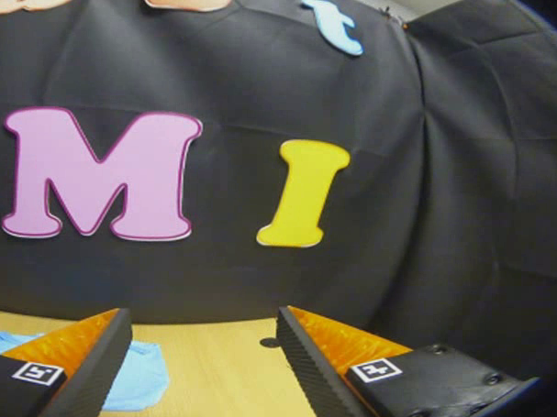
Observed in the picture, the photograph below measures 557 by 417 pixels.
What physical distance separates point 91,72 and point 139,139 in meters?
0.166

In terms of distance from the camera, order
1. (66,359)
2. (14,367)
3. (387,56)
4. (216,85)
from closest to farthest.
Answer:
(14,367)
(66,359)
(216,85)
(387,56)

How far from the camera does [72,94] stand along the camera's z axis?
12.49 inches

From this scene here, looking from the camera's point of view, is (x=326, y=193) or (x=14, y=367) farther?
(x=326, y=193)

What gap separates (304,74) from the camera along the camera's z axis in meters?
0.515

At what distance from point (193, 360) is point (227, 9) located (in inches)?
32.55

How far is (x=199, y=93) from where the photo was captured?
0.432 metres

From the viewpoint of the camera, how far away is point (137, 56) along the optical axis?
1.159ft

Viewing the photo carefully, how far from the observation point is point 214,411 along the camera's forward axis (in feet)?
1.086

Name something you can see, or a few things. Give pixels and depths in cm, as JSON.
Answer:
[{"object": "shirt", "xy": [143, 378], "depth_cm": 37.3}, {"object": "table", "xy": [217, 401], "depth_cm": 36.0}, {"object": "black cloth wall", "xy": [207, 62], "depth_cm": 42.0}]

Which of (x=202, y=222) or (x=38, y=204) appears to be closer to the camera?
(x=38, y=204)

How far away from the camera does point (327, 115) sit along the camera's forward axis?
566 millimetres

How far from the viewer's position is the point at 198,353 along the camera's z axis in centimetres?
51.9

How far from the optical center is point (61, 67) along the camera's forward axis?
0.286m

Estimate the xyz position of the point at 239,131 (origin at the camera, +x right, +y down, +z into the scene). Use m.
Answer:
(-0.065, -0.159, 0.488)

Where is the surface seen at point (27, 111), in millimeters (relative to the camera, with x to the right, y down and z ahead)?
(-386, -191, 279)

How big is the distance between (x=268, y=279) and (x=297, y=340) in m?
0.542

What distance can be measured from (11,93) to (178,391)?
676 mm
